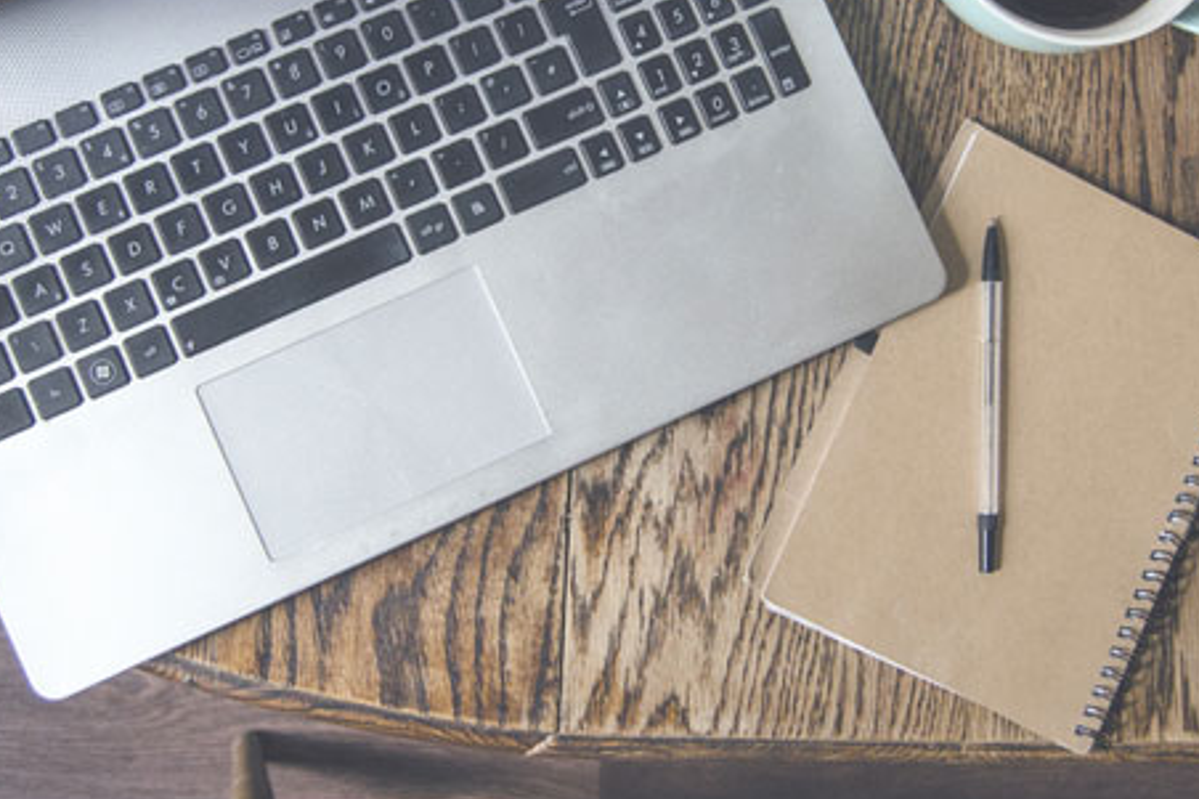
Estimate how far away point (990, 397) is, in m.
0.638
